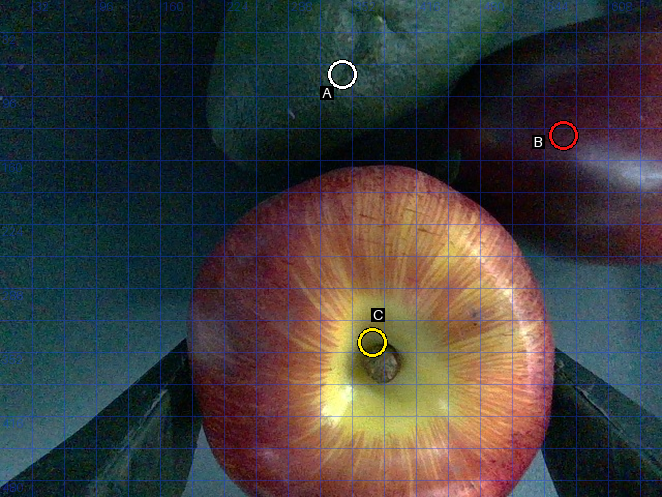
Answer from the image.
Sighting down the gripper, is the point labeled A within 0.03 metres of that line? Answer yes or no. No
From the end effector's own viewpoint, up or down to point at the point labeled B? up
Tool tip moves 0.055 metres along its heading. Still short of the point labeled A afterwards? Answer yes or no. No
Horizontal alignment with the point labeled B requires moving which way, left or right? right
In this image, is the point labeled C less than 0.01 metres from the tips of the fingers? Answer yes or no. No
